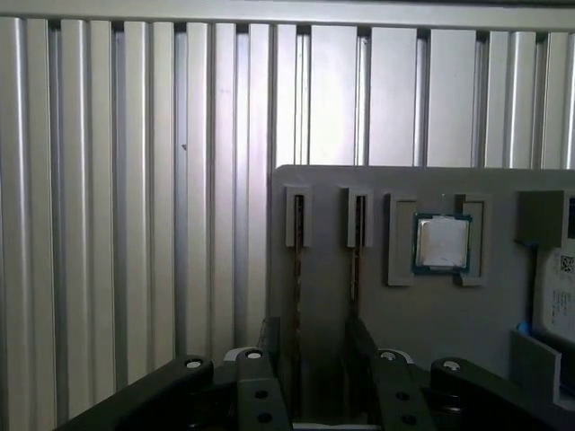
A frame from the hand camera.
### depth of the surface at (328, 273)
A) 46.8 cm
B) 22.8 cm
B

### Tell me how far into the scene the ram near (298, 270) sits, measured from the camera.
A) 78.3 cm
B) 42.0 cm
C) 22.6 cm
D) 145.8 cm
C

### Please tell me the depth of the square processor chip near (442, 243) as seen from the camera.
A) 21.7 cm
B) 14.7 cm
A

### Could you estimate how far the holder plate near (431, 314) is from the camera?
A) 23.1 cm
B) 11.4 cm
A

